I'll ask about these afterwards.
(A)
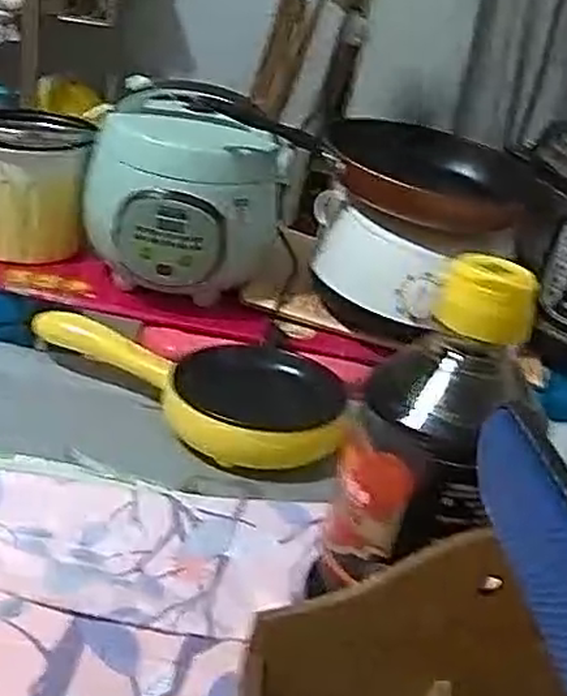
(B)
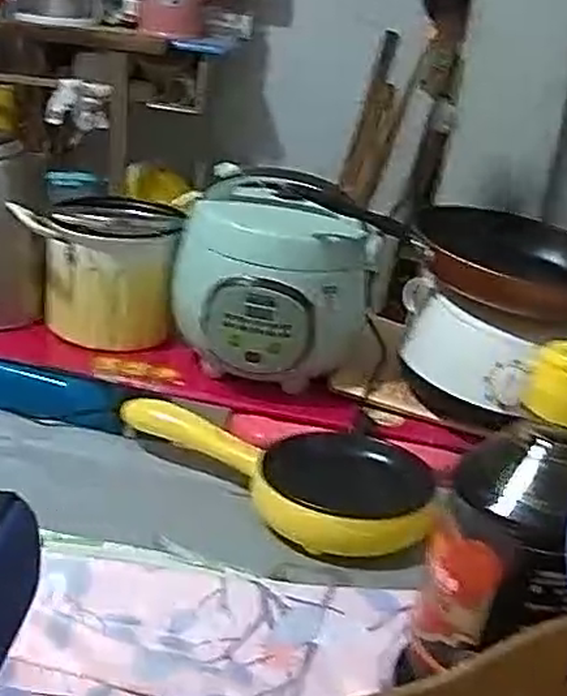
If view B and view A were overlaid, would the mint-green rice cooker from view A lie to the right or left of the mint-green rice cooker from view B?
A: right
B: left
B: left
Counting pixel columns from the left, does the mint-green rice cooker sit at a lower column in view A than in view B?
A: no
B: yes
B: yes
